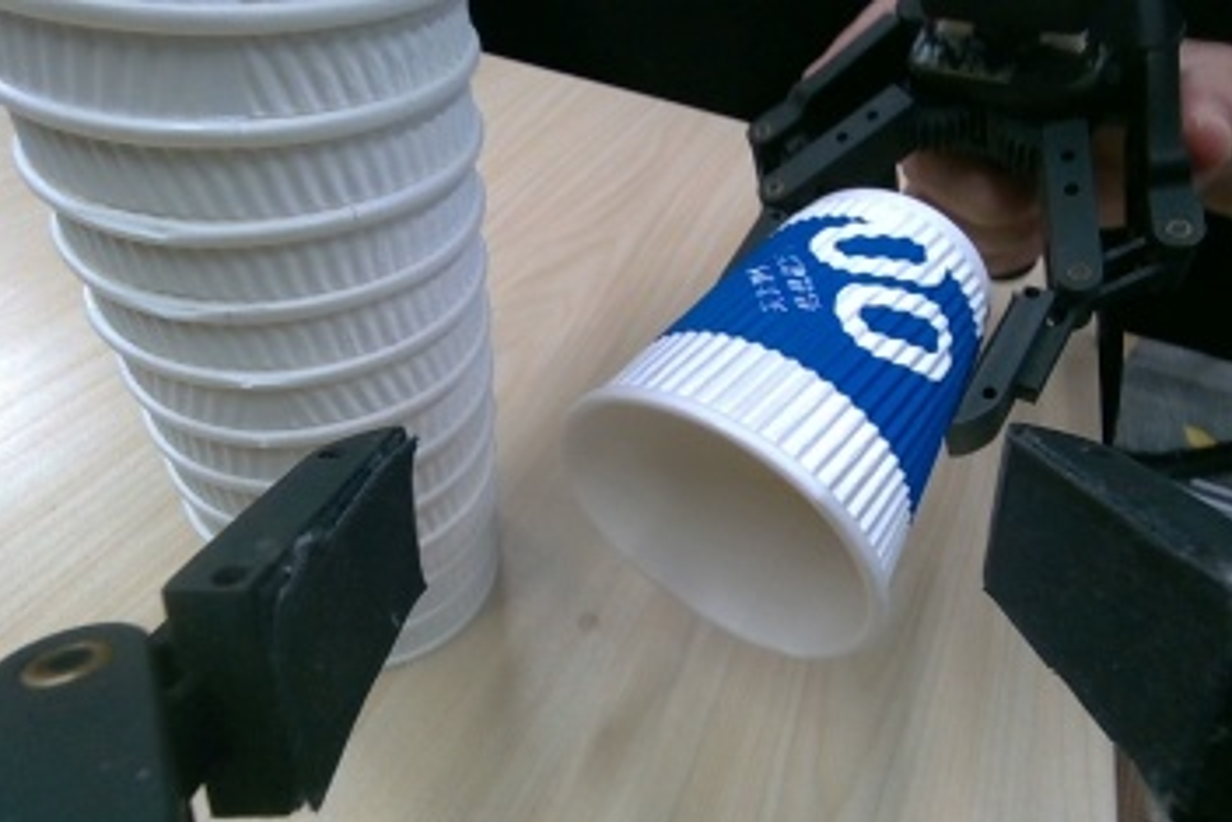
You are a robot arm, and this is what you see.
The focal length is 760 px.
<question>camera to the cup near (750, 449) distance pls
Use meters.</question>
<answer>0.124 m</answer>
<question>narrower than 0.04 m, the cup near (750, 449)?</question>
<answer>No</answer>
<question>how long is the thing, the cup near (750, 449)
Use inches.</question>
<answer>4.0 in</answer>
